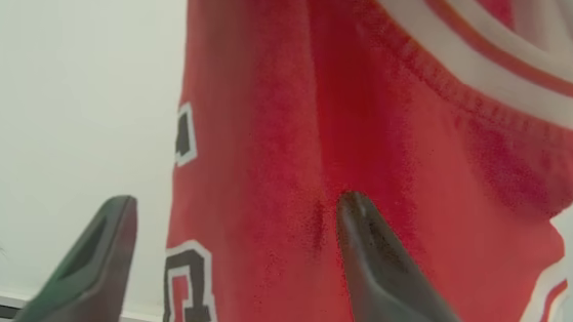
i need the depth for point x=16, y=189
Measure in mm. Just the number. 809
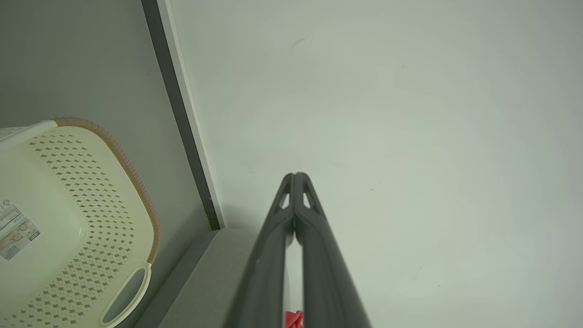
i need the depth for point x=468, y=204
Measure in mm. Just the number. 439
